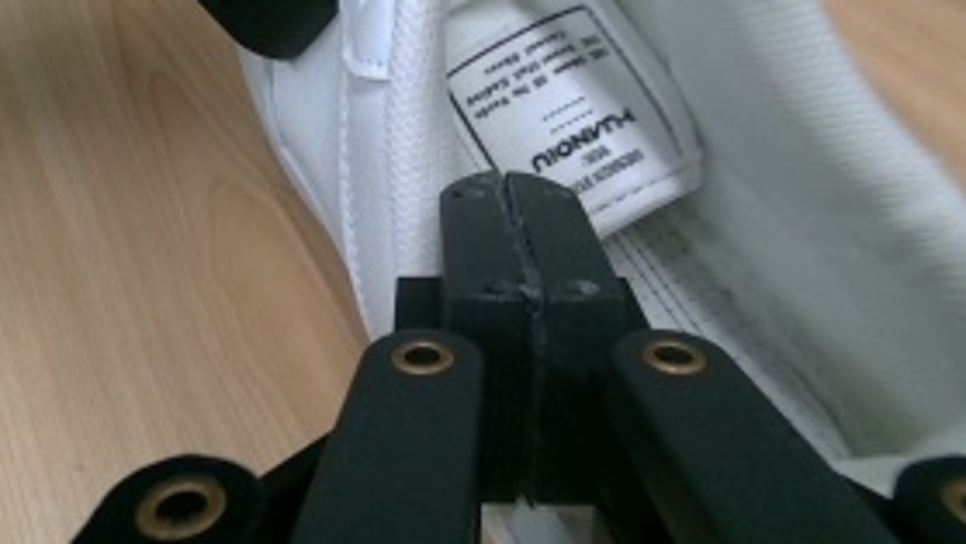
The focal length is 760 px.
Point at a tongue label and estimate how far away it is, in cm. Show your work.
Location: (559, 109)
Edges: (518, 21), (625, 224)
Size in pixels = √((625 − 518)² + (224 − 21)²) = 229 px
Physical size ≈ 4.6 cm
Distance = focal length × physical size ÷ size in pixels = 760 × 4.6 ÷ 229 = 15.3 cm
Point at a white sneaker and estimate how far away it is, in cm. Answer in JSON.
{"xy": [579, 36], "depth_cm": 14.8}
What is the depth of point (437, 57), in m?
0.133
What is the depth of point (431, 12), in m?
0.135
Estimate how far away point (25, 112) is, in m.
0.265
